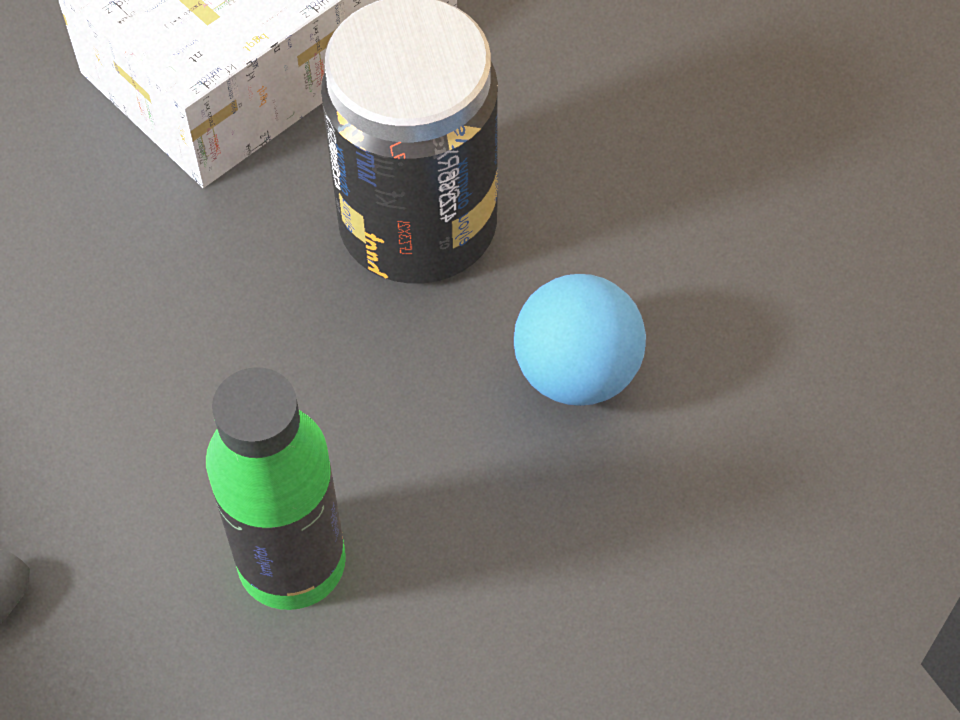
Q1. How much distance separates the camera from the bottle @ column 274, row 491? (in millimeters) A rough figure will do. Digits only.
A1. 655

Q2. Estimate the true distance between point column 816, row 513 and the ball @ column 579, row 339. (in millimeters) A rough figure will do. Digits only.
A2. 127

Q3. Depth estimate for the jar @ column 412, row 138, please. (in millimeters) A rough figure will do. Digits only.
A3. 727

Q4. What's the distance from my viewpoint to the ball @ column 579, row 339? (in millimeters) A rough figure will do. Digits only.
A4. 746

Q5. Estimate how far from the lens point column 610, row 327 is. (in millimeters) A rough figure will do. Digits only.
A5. 749

